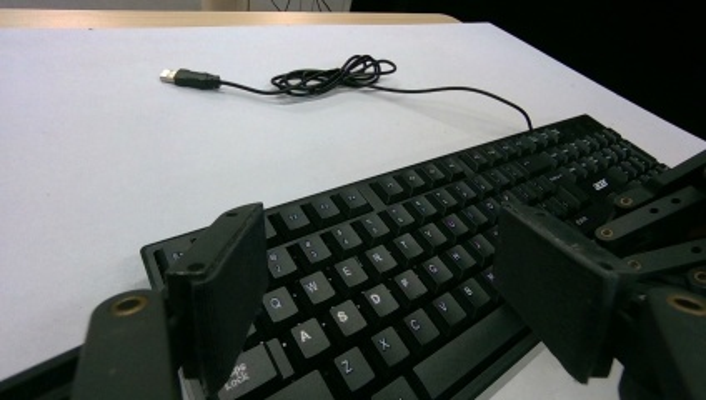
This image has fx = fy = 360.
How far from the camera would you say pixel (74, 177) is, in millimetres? 204 mm
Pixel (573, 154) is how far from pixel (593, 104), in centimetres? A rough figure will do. 21 cm
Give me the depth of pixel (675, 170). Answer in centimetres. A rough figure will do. 18 cm
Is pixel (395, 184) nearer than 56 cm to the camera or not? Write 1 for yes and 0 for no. 1
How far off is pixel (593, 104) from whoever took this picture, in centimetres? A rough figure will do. 46 cm
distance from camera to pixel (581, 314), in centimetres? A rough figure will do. 7 cm
